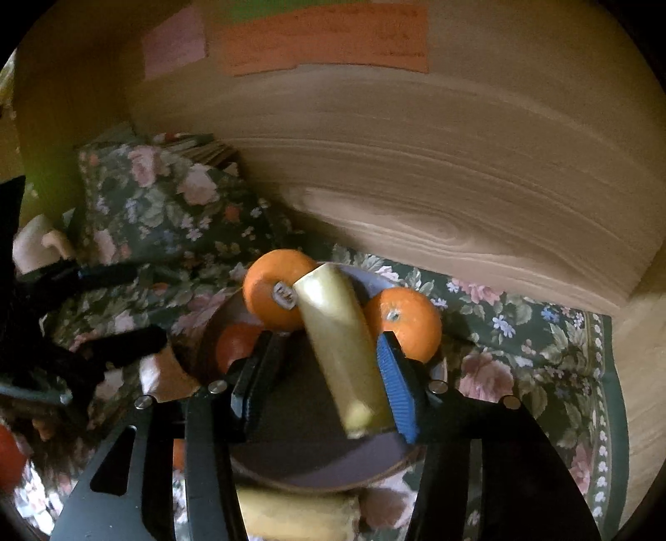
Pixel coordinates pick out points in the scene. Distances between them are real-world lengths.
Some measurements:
how far is it the point at (332, 462) to the point at (514, 137)
Answer in a sentence.
The direct distance between the point at (332, 462) and the point at (514, 137) works out to 27.8 centimeters.
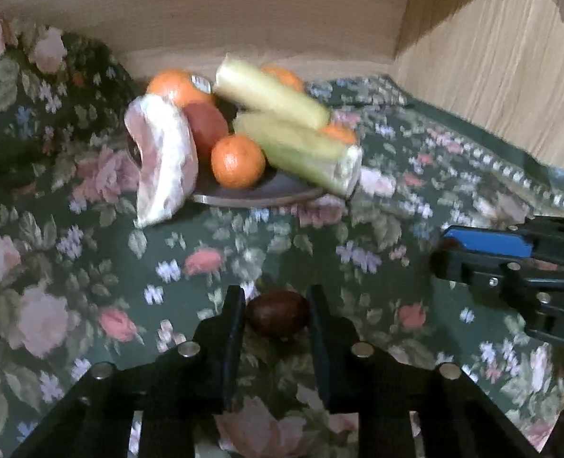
how far is it the point at (314, 26) to the point at (150, 53)
Answer in a sentence.
The direct distance between the point at (314, 26) and the point at (150, 53) works out to 22.9 centimeters.
